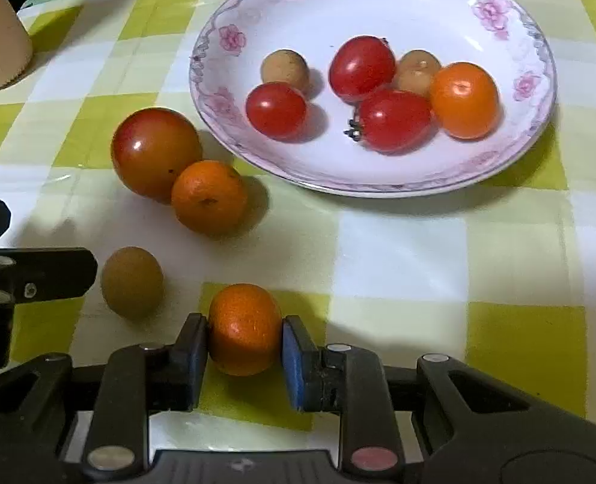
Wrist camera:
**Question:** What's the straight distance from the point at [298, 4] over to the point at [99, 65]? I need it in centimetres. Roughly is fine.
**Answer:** 14

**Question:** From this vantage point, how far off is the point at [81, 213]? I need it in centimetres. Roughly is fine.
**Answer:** 22

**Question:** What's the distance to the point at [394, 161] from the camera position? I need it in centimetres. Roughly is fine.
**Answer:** 20

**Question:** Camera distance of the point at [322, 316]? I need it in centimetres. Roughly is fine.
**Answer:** 18

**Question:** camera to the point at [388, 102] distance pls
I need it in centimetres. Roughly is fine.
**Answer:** 18

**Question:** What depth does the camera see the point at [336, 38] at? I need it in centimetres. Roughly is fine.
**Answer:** 24

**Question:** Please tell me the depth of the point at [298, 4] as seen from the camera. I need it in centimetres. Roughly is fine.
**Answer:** 25

